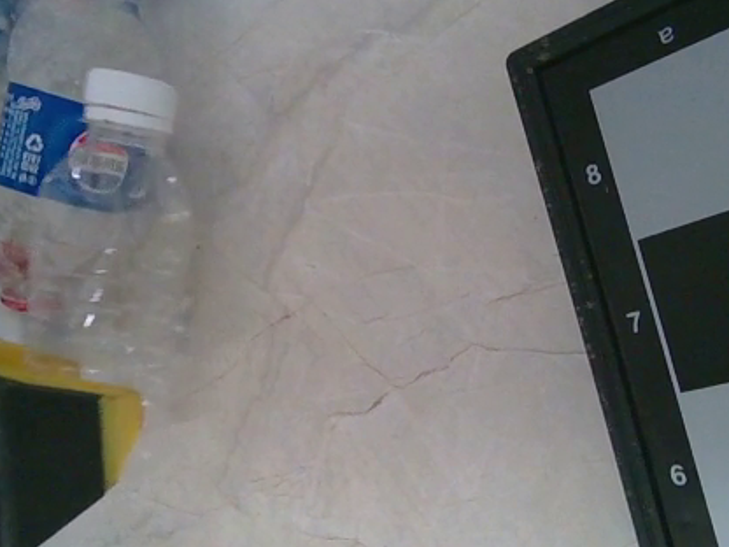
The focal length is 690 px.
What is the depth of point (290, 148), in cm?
27.8
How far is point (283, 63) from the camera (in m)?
0.277
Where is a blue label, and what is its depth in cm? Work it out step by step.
Pixel: (41, 128)
Edge pixels: (23, 192), (50, 95)
Span in the image = √((50 − 23)² + (192 − 95)²) = 101 px
Physical span ≈ 4.0 cm
Distance from the camera = focal length × physical span ÷ span in the image = 690 × 4.0 ÷ 101 = 27.3 cm
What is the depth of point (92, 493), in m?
0.228
